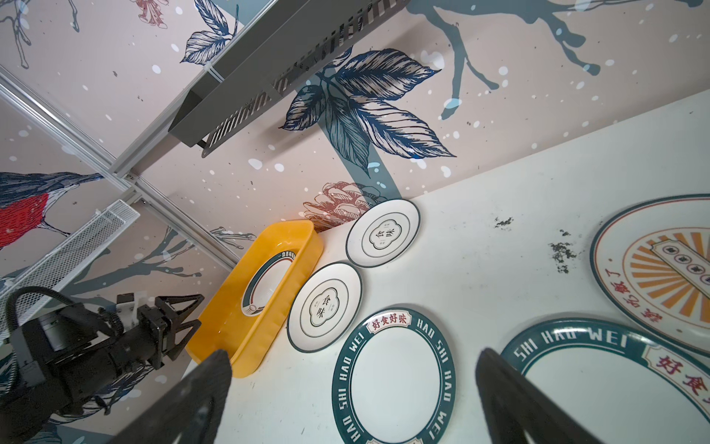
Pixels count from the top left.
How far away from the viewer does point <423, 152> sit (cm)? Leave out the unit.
53.2
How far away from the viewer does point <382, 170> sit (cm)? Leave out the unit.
57.6
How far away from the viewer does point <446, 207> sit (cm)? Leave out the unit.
50.4
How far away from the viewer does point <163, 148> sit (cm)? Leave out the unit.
62.6
